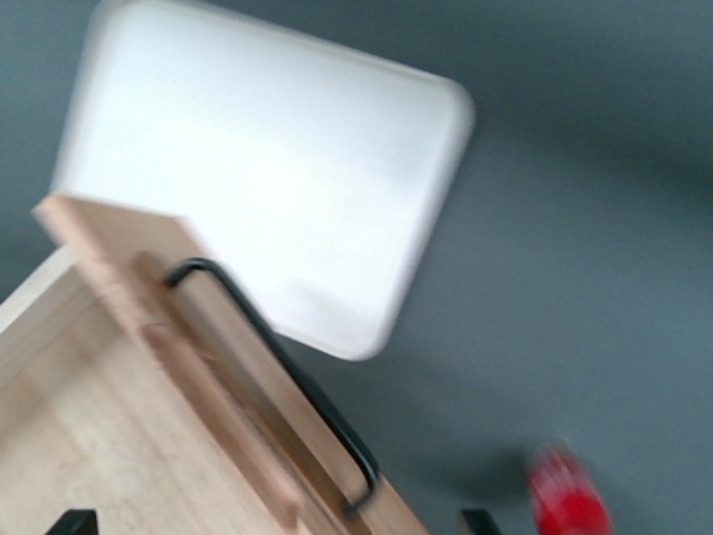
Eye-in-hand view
> Find any tray. Give the pixel, then the depth in cm.
(264, 160), 58.6 cm
> how far between the drawer @ (115, 471) and the surface at (492, 280)
The 3D distance between the drawer @ (115, 471) and the surface at (492, 280) comes to 34.9 cm.
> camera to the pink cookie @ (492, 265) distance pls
No pink cookie in view, so I can't say.
> Check whether the camera can see a handle. Reply YES or NO.
YES.
